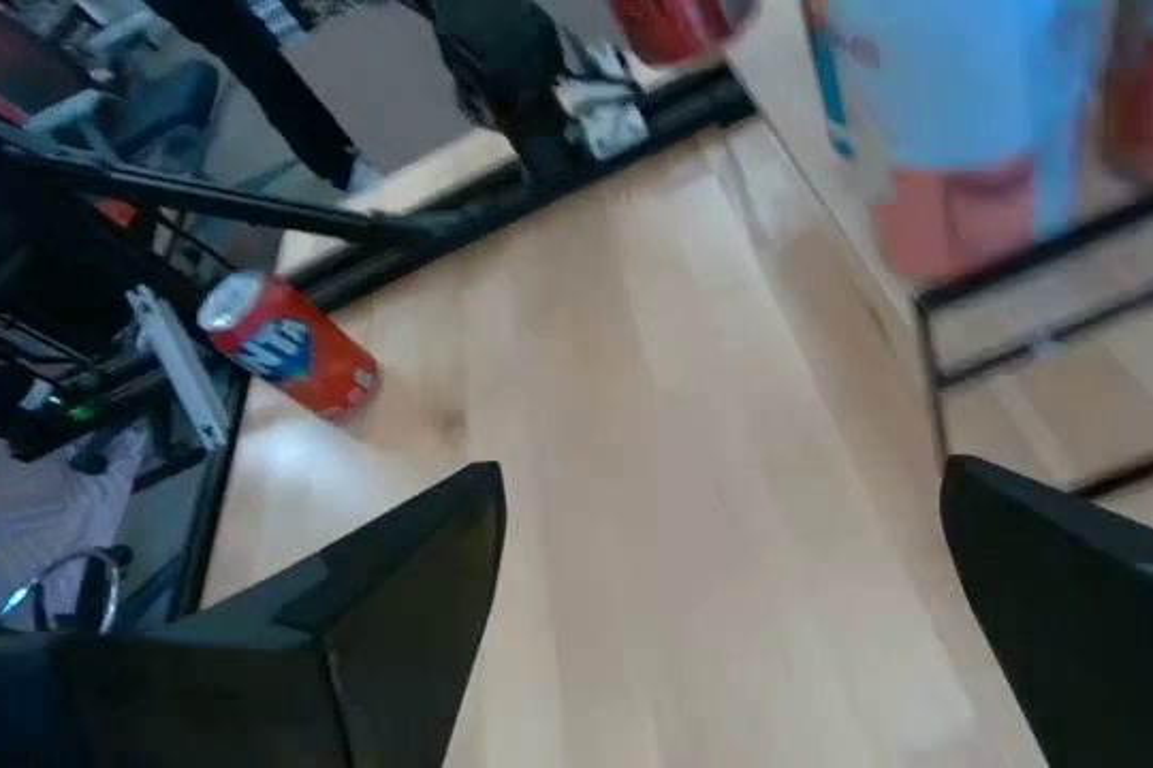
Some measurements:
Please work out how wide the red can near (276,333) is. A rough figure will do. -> approximately 6 centimetres
